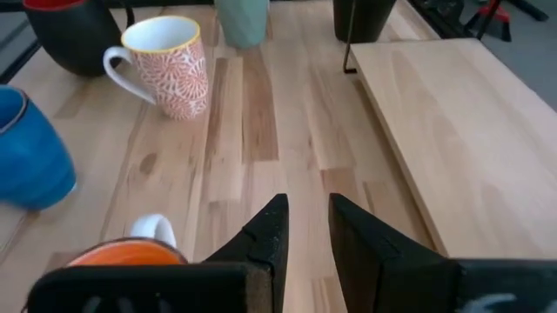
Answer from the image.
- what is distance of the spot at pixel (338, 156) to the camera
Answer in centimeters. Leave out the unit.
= 33.7
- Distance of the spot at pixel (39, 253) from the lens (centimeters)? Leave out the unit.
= 26.2
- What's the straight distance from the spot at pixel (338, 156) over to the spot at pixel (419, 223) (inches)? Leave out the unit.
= 4.4
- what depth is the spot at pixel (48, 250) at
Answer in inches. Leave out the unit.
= 10.4
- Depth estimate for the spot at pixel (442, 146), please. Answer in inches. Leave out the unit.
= 11.3
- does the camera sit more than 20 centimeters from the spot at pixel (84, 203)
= Yes
